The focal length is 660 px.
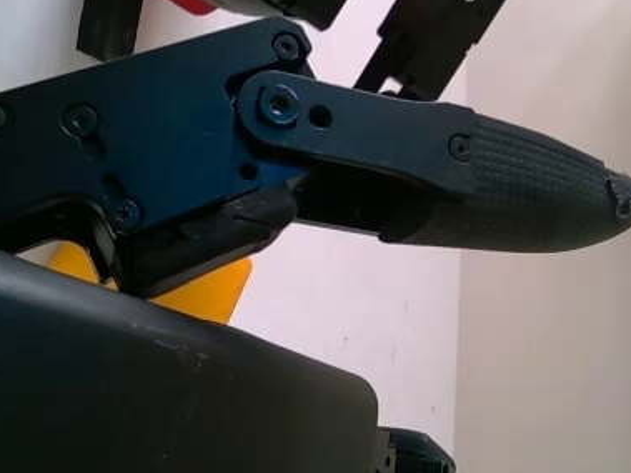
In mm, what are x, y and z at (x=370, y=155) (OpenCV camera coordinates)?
(7, -11, 87)

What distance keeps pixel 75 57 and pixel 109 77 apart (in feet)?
0.515

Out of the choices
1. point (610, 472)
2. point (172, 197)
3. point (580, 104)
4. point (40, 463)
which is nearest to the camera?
point (40, 463)

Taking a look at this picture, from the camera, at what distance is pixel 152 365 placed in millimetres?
66

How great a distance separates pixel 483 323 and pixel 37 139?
556 millimetres

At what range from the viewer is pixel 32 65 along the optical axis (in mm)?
206

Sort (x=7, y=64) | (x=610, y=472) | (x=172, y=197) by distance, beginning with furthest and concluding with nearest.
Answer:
(x=610, y=472)
(x=7, y=64)
(x=172, y=197)

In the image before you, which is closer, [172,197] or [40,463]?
[40,463]

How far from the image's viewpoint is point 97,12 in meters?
0.227

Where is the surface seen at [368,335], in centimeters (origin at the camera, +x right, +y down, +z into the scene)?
(3.4, 6.4, 42.5)

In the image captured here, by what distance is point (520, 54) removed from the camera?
2.246 ft

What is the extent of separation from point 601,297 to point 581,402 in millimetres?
89

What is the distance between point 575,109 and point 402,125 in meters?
0.606

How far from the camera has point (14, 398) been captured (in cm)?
5.6

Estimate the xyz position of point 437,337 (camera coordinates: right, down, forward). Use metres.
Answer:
(0.101, 0.084, 0.547)

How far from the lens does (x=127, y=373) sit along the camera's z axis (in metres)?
0.064

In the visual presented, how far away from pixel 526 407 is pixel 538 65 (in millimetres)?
345

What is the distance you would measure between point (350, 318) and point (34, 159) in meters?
0.338

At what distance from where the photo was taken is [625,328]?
0.535m

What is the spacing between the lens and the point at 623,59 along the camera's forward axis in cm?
62.5

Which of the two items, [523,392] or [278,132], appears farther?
[523,392]

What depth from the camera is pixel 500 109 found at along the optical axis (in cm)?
67.4

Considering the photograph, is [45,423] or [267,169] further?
[267,169]
